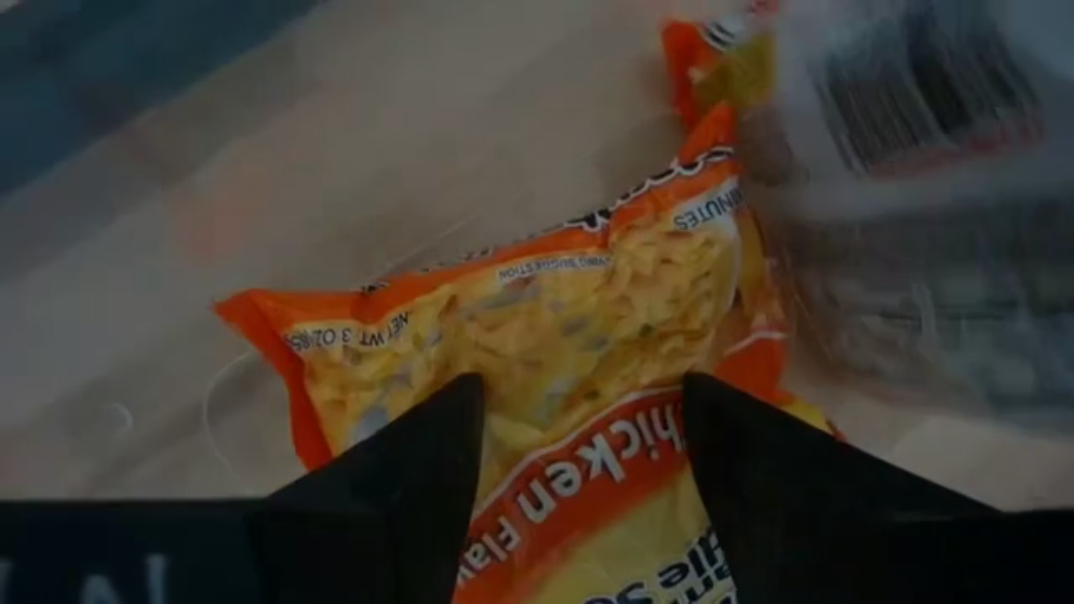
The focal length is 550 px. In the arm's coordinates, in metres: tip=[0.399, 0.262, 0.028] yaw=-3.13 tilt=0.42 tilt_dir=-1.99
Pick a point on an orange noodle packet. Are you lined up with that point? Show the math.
Orange noodle packet: at (571, 363)
Where the gripper would land: (591, 402)
Offset right in the image ≈ -0.006 m
Offset up in the image ≈ 0.008 m
Image right, in the arm's axes = (cos(yaw), sin(yaw)) = (cos(-3.13), sin(-3.13)) = (-1.000, -0.012)
Image up, in the arm's axes = (-sin(yaw), cos(yaw)) = (0.012, -1.000)
Move = offset right * image right + offset up * image up = -0.006 * (-1.000, -0.012) + 0.008 * (0.012, -1.000) = (0.006, -0.008) m
Goal = tip + move = (0.399, 0.262) + (0.006, -0.008) = (0.405, 0.254) m
Distance to move = sqrt(0.006^2 + (-0.008)^2) = 0.010 m
Lined up (within 0.02 m)? 0.010 < 0.02, so yes
